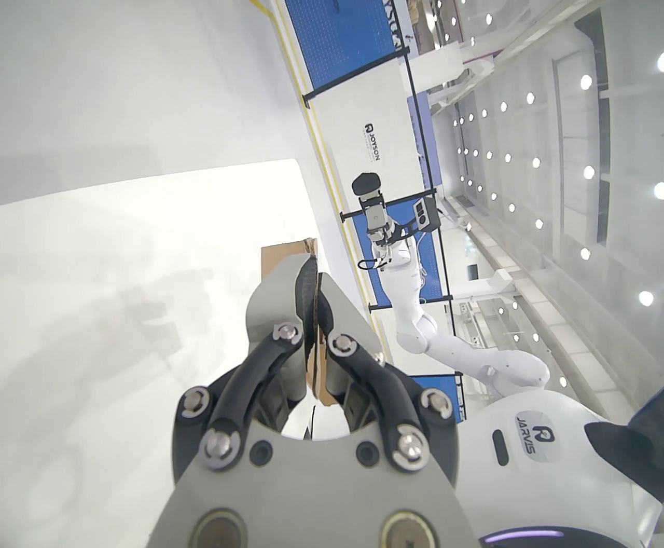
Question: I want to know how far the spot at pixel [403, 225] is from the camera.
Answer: 57.3 cm.

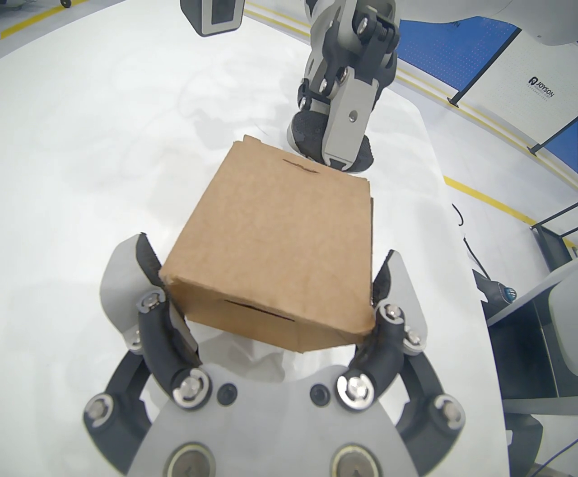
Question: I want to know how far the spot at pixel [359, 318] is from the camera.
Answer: 8.2 cm.

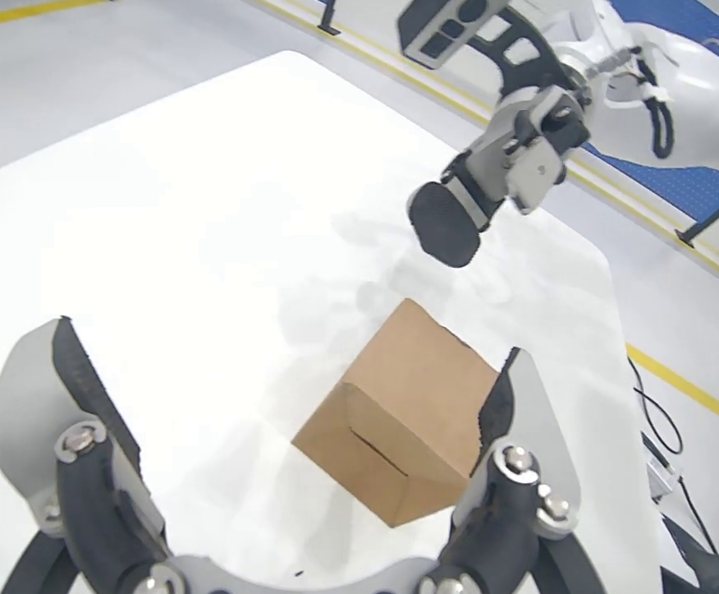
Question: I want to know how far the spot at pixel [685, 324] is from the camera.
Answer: 210.5 cm.

